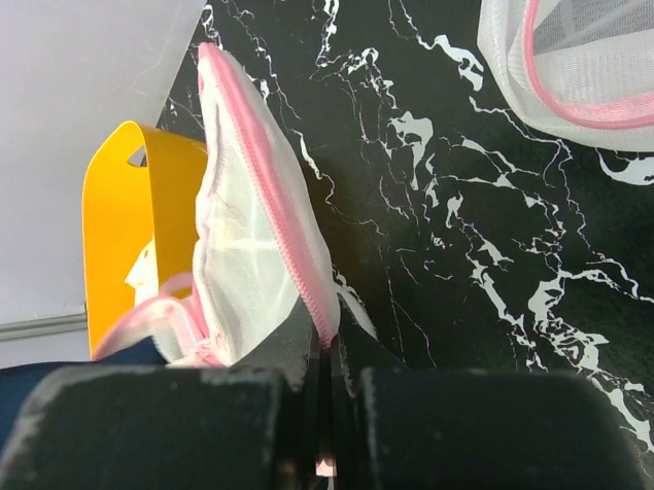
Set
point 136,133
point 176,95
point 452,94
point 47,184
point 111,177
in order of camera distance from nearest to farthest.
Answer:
point 452,94 < point 136,133 < point 111,177 < point 176,95 < point 47,184

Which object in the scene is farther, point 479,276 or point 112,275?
point 112,275

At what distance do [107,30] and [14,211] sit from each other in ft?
1.134

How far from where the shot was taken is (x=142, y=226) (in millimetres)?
502

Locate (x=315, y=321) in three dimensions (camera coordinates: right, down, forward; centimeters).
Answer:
(-0.3, 1.9, 10.0)

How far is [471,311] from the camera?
0.255 m

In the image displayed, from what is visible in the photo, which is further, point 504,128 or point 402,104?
point 402,104

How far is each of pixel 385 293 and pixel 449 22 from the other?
0.191 metres

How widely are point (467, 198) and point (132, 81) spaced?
0.493 metres

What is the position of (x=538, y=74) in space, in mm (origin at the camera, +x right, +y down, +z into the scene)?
(92, -74, 174)

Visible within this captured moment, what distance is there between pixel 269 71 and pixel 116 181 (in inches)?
8.70

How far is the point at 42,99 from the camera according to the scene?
513 mm

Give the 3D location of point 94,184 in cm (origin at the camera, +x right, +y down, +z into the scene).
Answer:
(-26.8, -6.9, 46.3)

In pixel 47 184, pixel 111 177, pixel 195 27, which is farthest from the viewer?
pixel 47 184

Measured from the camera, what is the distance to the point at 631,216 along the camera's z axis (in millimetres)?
195

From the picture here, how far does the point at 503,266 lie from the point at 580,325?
0.168ft

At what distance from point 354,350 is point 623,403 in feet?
0.616

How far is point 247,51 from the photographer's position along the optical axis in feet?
1.421

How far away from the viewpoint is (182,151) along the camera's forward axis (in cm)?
35.3

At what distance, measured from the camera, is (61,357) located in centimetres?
87.4

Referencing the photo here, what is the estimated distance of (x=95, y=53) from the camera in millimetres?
494

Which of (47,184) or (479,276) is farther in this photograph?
(47,184)

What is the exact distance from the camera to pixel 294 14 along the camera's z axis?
377mm
